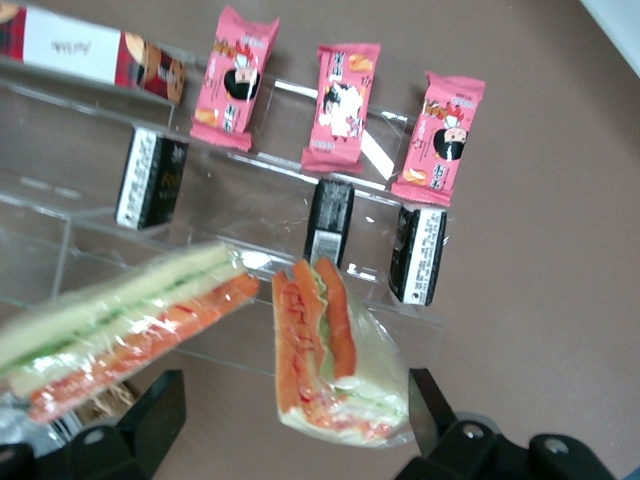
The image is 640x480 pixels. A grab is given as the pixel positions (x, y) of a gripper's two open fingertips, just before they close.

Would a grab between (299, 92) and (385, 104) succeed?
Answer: Yes

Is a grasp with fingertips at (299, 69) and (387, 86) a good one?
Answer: Yes

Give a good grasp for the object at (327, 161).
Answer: [[305, 106], [375, 116]]

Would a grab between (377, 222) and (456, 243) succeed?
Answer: Yes

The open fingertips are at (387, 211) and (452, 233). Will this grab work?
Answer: Yes

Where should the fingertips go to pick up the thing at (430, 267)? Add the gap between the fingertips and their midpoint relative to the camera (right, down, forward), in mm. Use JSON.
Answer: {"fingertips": [[377, 218], [452, 267]], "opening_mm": 75, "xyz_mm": [75, 2, 316]}

